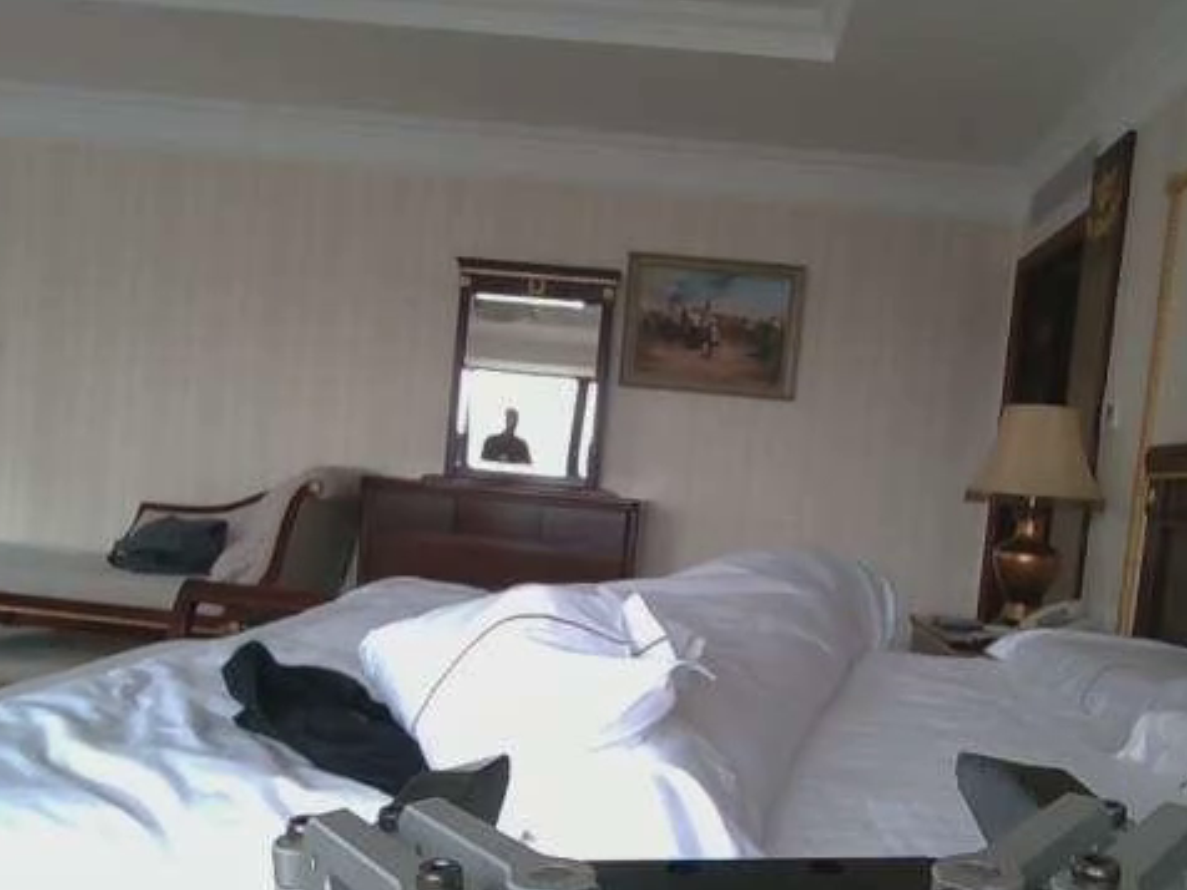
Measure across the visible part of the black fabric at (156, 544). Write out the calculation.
Actual span ≈ 43.1 cm
Opposite edges: (116, 542), (223, 548)
Span in the image = √((223 - 116)² + (548 - 542)²) = 107 px
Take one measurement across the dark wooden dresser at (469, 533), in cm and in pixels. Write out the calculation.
Actual span ≈ 114.1 cm
Opposite edges: (363, 529), (637, 540)
Span in the image = √((637 - 363)² + (540 - 529)²) = 274 px
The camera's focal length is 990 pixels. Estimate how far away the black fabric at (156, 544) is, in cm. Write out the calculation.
Depth = focal length × actual span / span in the image = 990 × 43.1 / 107 = 398.8 cm
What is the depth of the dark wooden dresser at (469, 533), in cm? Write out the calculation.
Depth = focal length × actual span / span in the image = 990 × 114.1 / 274 = 412.3 cm
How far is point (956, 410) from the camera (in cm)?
446.3
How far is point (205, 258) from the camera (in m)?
4.51
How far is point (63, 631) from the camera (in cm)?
444.6
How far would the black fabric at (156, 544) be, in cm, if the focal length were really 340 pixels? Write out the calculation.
Depth = focal length × actual span / span in the image = 340 × 43.1 / 107 = 137.0 cm
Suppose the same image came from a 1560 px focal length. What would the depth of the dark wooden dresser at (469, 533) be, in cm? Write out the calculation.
Depth = focal length × actual span / span in the image = 1560 × 114.1 / 274 = 649.6 cm
